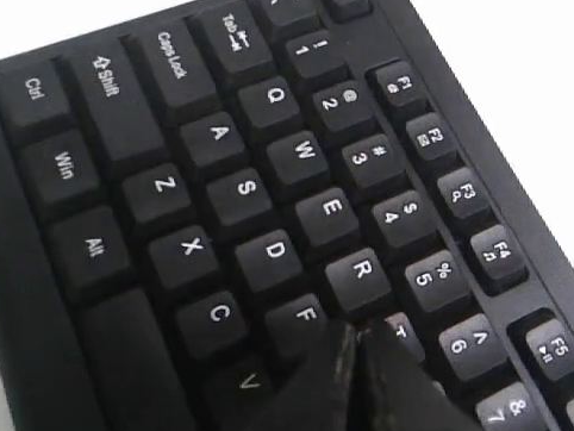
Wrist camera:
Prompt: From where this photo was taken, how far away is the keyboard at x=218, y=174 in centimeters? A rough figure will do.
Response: 16

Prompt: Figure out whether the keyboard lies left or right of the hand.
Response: left

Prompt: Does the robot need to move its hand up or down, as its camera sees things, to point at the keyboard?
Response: up

